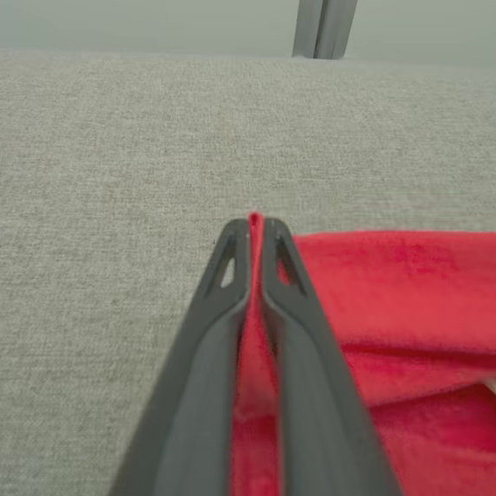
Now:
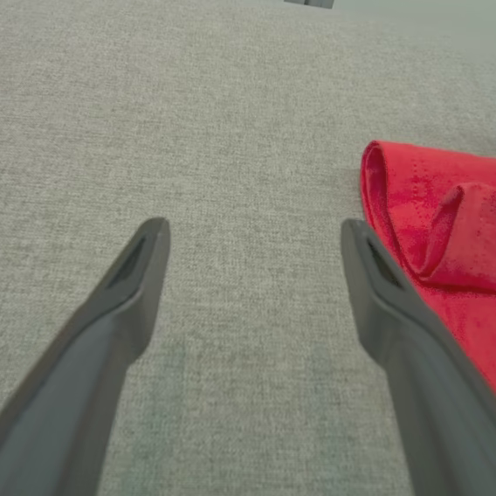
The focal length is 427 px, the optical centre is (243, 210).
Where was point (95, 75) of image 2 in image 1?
[87, 235]
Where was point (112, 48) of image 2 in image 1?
[107, 181]
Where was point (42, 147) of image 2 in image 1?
[12, 396]
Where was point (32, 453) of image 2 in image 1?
on the gripper
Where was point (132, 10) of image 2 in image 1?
[130, 108]
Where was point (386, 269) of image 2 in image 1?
on the gripper
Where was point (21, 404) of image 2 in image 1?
on the gripper
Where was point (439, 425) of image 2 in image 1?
on the gripper
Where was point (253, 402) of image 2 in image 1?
out of view
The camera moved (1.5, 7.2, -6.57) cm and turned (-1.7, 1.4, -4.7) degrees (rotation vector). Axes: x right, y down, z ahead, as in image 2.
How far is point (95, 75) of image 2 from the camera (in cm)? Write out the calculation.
Same point in image 1: (87, 235)
Lens distortion: small
With the camera's turn undone = (87, 235) rotated by (1.7, -1.4, 4.7) degrees = (74, 209)
Disparity in y = 209 - 75 = 134 px
Pixels from centre = 209 - 210 = -1 px
Depth = (focal length * move down - pixels from centre * move ahead) / disparity = (427 * 7.2 - (-1) * (-6.57)) / 134 = (3074.4 - 6.57) / 134 = 3067.83 / 134 = 22.9 cm
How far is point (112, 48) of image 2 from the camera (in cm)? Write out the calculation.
Same point in image 1: (107, 181)
Lens distortion: small
With the camera's turn undone = (107, 181) rotated by (1.7, -1.4, 4.7) degrees = (98, 156)
Disparity in y = 156 - 48 = 108 px
Pixels from centre = 156 - 210 = -54 px
Depth = (focal length * move down - pixels from centre * move ahead) / disparity = (427 * 7.2 - (-54) * (-6.57)) / 108 = (3074.4 - 354.78) / 108 = 2719.62 / 108 = 25.2 cm
